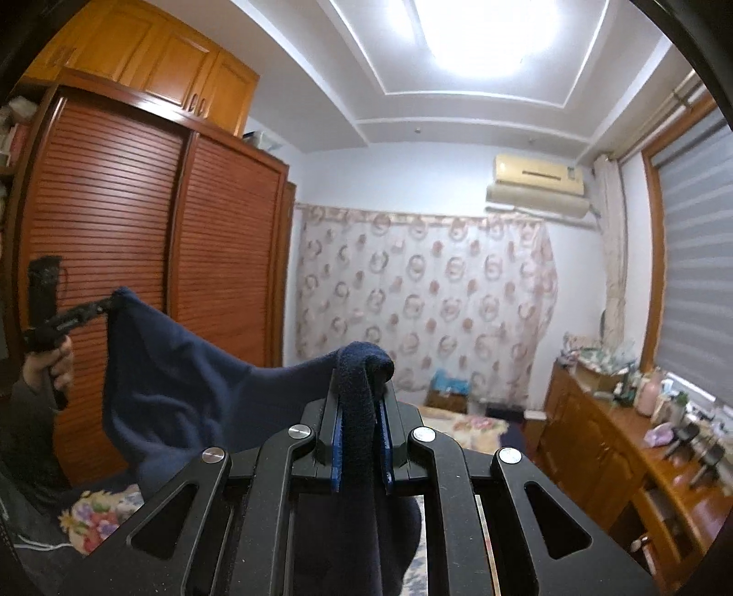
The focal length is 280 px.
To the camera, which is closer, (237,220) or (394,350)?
(237,220)

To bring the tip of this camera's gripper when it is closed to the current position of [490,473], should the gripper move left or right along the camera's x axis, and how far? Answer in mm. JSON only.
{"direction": "right", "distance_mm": 34}

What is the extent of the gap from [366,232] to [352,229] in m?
0.131

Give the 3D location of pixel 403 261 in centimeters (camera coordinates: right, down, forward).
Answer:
(37.2, -36.4, 232.1)

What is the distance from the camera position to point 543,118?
1354mm

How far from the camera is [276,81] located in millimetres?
1358

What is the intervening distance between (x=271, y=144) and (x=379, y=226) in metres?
1.194

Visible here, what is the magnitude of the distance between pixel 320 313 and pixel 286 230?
2.709ft

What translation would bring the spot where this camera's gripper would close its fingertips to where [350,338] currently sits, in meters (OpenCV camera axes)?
(-0.073, 0.265, 2.392)

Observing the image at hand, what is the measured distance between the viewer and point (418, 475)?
0.063 meters

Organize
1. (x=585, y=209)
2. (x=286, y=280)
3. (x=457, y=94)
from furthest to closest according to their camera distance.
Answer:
(x=286, y=280), (x=585, y=209), (x=457, y=94)

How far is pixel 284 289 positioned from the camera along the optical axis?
2591 millimetres

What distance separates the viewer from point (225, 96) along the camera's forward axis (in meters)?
1.080

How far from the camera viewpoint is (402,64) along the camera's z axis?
4.001 ft

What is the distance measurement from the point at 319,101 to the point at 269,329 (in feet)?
5.310

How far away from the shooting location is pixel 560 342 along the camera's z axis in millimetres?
1911

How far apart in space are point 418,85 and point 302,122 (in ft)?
3.297

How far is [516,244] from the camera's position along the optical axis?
197.4 centimetres

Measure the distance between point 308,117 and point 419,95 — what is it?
887mm

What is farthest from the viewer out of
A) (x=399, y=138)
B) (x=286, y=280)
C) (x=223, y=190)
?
(x=286, y=280)

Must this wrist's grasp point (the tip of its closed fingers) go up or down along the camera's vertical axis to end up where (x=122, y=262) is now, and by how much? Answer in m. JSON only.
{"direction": "up", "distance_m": 0.192}

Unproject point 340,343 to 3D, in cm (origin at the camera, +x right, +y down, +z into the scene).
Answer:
(-16.9, 35.3, 256.0)

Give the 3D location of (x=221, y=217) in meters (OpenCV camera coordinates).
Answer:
(-0.646, -0.409, 1.172)

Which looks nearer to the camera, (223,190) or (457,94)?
(223,190)

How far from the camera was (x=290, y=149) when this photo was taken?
2.389 meters

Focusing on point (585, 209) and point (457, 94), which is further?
point (585, 209)

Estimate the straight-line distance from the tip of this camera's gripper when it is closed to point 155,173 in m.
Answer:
1.203
